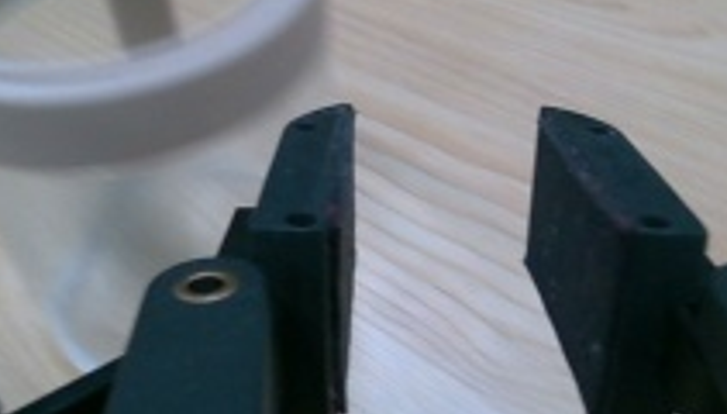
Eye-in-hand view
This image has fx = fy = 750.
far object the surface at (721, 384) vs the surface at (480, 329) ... the surface at (480, 329)
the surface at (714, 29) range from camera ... 0.28 metres
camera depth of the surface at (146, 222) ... 0.14 metres
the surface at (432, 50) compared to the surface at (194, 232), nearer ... the surface at (194, 232)
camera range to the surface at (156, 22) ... 0.19 metres
